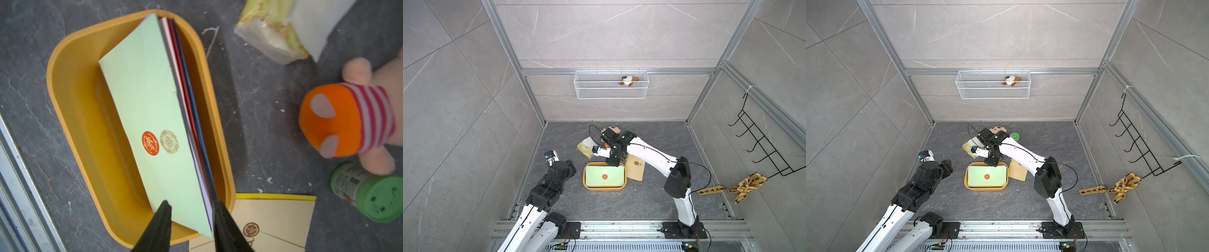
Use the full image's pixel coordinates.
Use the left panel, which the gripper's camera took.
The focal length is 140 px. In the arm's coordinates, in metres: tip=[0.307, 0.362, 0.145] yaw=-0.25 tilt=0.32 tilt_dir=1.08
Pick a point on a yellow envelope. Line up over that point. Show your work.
Yellow envelope: pixel (274, 197)
Spot straight below the gripper: (191, 168)
Offset right in the image ≈ 0.151 m
Offset up in the image ≈ -0.088 m
Image right, in the arm's axes = (cos(yaw), sin(yaw)) = (cos(-0.25), sin(-0.25)) = (0.969, -0.247)
Image up, in the arm's axes = (-sin(yaw), cos(yaw)) = (0.247, 0.969)
Move = offset right × image right + offset up × image up = 0.151 × (0.969, -0.247) + (-0.088) × (0.247, 0.969) = (0.125, -0.123) m
New position = tip + move = (0.307, 0.362) + (0.125, -0.123) = (0.432, 0.239) m
Distance to move = √(0.125² + (-0.123)²) = 0.175 m
Lined up to begin with (within 0.02 m)? 0.175 ≥ 0.02, so no
